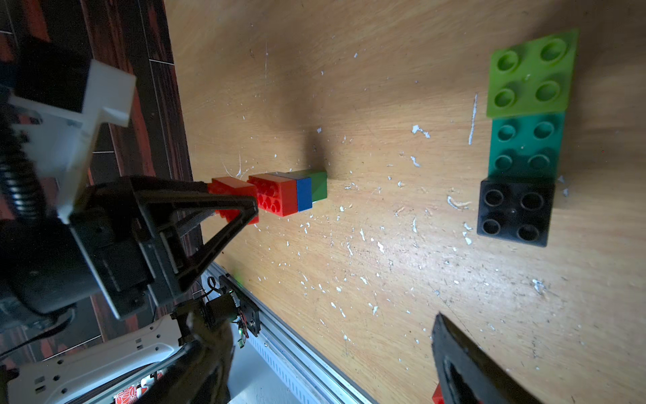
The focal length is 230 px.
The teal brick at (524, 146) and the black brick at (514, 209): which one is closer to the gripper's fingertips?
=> black brick
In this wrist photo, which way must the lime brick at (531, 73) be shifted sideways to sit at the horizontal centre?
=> left
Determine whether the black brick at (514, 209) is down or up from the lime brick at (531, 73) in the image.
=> down
